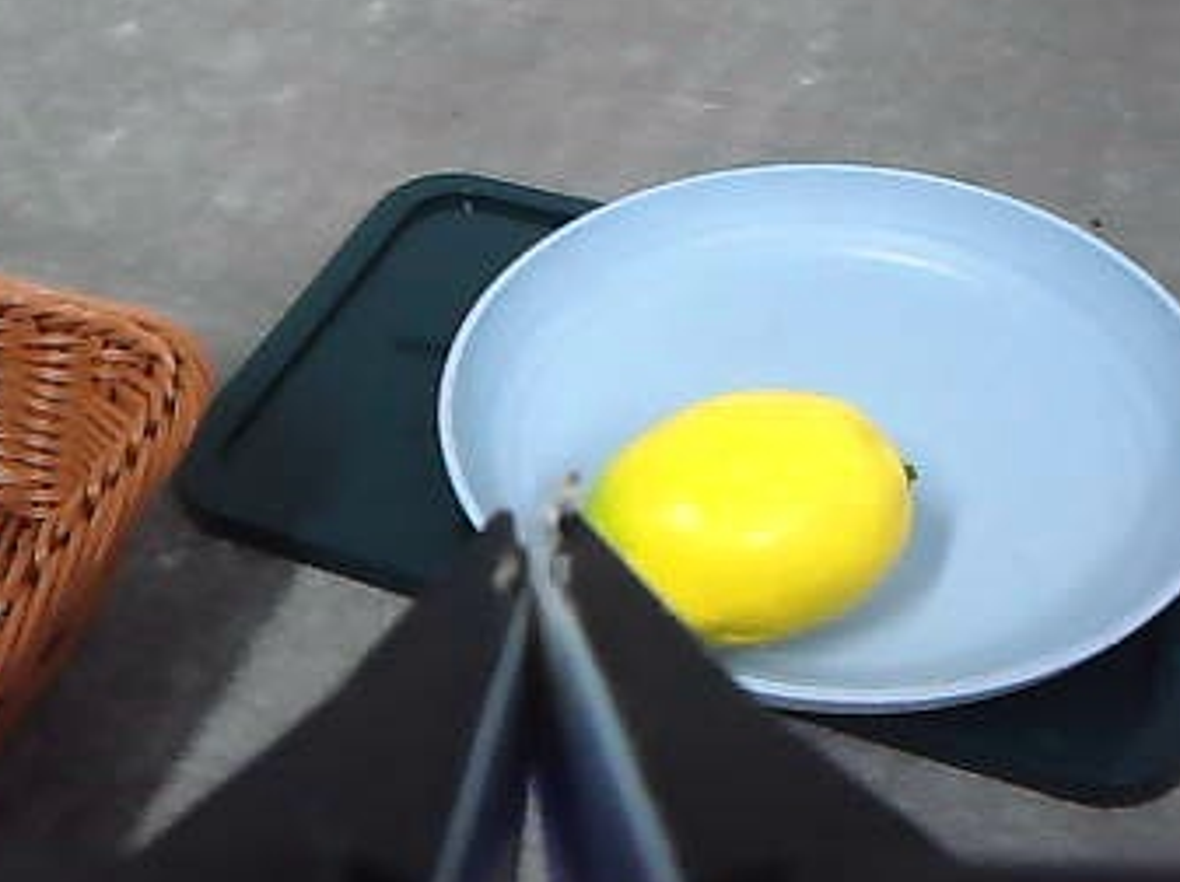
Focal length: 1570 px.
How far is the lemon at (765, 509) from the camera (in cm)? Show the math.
Real span ≈ 5.6 cm
Endpoints: (677, 414), (853, 605)
Apparent span = √((853 - 677)² + (605 - 414)²) = 260 px
Distance from the camera = focal length · real span / apparent span = 1570 · 5.6 / 260 = 33.8 cm
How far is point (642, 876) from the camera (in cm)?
8.3
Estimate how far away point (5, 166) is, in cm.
56.5
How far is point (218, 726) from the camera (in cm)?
37.1
